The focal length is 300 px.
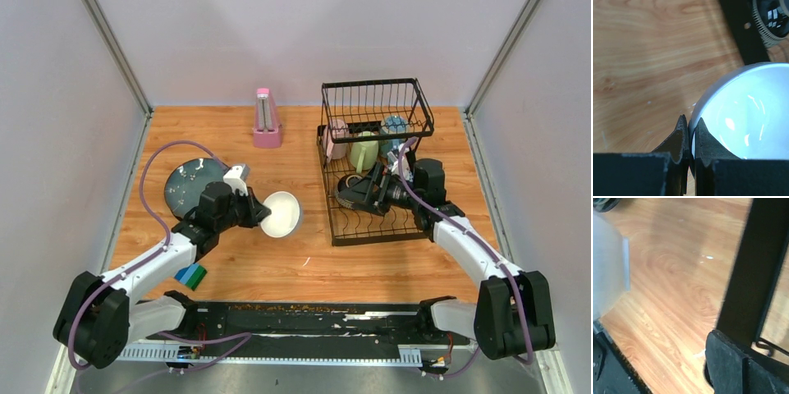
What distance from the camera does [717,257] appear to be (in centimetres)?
33.8

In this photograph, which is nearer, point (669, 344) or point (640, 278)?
point (669, 344)

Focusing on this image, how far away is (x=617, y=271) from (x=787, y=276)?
5.69 inches

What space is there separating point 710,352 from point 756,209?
0.372 ft

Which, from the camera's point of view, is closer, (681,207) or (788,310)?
(788,310)

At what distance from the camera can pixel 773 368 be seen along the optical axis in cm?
9.9

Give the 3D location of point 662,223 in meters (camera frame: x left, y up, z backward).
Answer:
(0.039, 0.099, -0.413)

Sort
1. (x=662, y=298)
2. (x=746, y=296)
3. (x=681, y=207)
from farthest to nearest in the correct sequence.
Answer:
1. (x=662, y=298)
2. (x=681, y=207)
3. (x=746, y=296)

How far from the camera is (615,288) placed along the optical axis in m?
0.267

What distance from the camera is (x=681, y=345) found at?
1.258ft

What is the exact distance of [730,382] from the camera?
11.6 cm

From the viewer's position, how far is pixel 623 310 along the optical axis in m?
0.494

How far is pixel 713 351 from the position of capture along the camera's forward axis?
0.138 meters

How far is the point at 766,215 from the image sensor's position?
0.717ft

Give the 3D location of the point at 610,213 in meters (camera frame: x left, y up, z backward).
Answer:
(0.144, 0.148, -0.530)

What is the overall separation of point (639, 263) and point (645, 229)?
51mm

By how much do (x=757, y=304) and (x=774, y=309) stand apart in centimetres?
4.2

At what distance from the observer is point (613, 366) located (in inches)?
20.40

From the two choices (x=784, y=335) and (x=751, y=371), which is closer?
(x=751, y=371)

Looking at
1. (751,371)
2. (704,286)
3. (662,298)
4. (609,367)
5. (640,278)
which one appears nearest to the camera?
(751,371)

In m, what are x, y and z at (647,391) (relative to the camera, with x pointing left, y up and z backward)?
(0.068, -0.147, -0.463)

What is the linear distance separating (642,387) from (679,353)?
0.124m

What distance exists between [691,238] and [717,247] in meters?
0.043
